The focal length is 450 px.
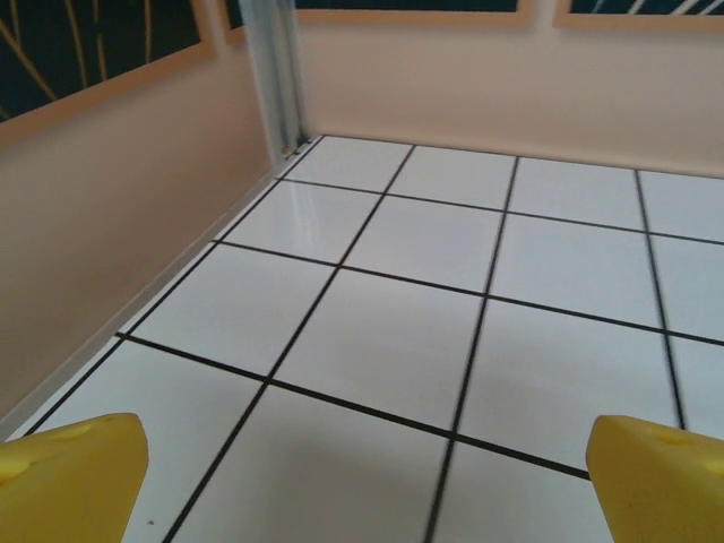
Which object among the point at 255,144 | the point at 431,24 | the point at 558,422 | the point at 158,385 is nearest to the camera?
the point at 558,422

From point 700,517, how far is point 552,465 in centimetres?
14.3

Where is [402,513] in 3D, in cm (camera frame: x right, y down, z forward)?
(1.8, 9.9, 18.4)

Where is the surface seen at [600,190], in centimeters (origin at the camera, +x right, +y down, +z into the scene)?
(19.8, -6.9, 36.6)

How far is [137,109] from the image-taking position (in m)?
0.330

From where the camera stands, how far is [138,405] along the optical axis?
0.231 metres

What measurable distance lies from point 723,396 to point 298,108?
0.452m

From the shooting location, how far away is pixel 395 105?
1.545ft

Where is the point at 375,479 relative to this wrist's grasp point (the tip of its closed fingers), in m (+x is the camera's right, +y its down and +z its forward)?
(0.005, 0.056, 0.102)

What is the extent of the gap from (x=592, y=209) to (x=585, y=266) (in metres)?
0.074

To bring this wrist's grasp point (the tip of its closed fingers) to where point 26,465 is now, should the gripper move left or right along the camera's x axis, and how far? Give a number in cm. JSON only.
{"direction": "left", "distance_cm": 5.4}

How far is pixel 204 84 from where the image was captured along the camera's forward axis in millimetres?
393

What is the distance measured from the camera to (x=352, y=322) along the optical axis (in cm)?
26.8

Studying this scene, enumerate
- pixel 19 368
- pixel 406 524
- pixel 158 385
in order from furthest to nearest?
pixel 19 368
pixel 158 385
pixel 406 524

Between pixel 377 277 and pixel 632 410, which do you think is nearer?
pixel 632 410

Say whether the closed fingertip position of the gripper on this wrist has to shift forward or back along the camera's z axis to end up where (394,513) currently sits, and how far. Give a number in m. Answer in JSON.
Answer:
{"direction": "forward", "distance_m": 0.091}

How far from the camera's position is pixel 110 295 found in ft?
1.044

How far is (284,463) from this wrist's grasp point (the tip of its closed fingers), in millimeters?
127

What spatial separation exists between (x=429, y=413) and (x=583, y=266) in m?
0.156

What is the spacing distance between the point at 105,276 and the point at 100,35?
16.3 cm

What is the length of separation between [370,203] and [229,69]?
0.196 meters

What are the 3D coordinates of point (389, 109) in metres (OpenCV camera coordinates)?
(0.032, -0.176, 0.476)

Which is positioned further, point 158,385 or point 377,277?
point 377,277

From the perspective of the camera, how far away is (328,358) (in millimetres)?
249

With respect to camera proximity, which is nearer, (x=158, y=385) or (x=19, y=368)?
(x=158, y=385)

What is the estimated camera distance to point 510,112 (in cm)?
43.4

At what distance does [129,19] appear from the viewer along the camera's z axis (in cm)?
31.7
